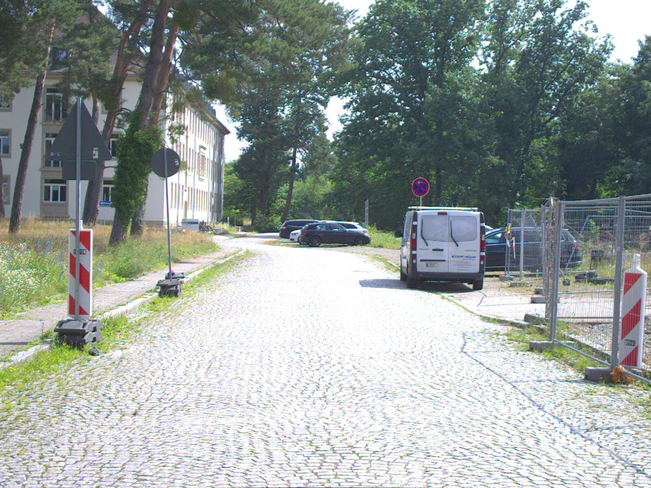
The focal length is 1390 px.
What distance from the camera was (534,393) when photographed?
13065 millimetres

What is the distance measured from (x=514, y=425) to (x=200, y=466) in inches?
120

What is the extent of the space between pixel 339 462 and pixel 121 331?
10310mm

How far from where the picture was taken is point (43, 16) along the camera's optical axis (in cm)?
3871

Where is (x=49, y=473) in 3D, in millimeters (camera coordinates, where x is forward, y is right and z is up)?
(8228, -1629, -1351)

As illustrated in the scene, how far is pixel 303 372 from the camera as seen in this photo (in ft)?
46.6

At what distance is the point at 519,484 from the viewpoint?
8.13 meters

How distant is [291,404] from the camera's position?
11.8 metres

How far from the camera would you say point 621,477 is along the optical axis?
860cm

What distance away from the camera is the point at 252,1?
4648cm

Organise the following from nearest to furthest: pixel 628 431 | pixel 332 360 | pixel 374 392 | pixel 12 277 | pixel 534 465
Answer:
pixel 534 465, pixel 628 431, pixel 374 392, pixel 332 360, pixel 12 277

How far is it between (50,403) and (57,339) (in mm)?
5005

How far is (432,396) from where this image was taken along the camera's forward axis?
1238cm

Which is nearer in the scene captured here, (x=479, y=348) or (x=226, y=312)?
(x=479, y=348)

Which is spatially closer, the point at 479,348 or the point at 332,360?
the point at 332,360

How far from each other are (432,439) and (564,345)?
29.2 feet

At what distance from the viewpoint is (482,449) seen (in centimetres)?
941

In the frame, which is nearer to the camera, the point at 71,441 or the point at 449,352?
the point at 71,441

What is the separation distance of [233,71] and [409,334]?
27038 millimetres

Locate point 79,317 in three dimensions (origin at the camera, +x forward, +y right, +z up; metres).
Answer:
(19.89, -3.51, -1.04)

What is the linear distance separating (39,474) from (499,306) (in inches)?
782

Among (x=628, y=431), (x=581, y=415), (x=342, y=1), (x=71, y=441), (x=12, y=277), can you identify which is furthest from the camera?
(x=342, y=1)

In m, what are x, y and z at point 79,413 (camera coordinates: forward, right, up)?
(11.09, -1.96, -1.34)
